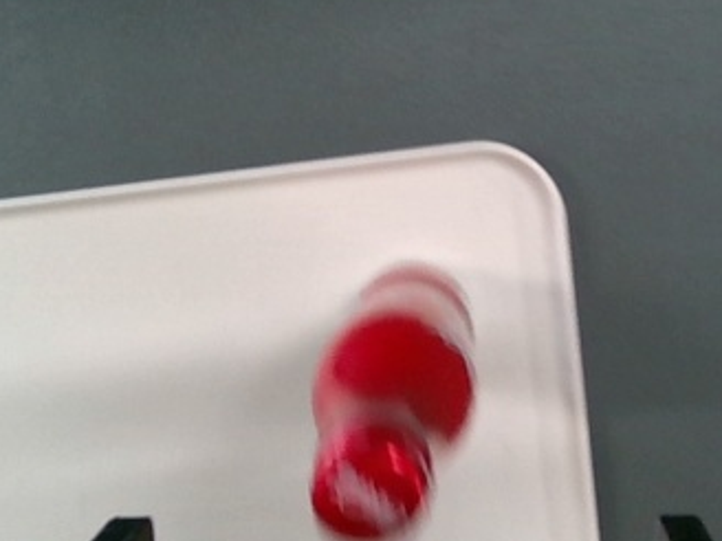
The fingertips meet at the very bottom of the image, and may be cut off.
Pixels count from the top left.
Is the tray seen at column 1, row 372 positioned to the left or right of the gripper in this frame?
Easy: left.
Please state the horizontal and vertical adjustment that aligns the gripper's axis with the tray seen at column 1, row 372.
You'd move 7.5 in left and 1.3 in down.
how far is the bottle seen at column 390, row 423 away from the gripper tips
Around 1.8 in to the bottle seen at column 390, row 423.
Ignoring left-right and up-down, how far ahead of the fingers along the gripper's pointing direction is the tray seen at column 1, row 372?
Estimated 8.4 in.
